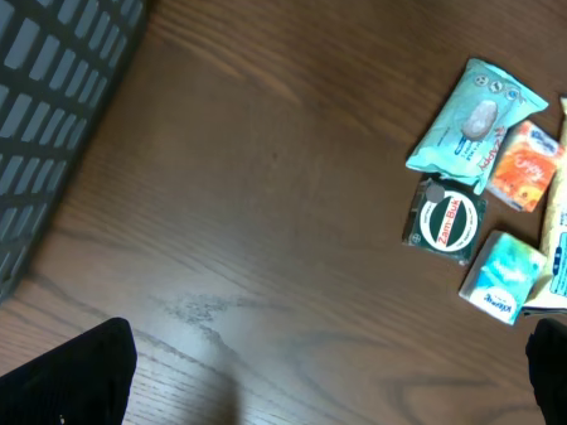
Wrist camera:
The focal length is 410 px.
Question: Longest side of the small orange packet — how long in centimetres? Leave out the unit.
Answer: 7.7

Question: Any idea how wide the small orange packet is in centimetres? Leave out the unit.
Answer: 5.3

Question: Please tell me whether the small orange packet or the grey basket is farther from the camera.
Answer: small orange packet

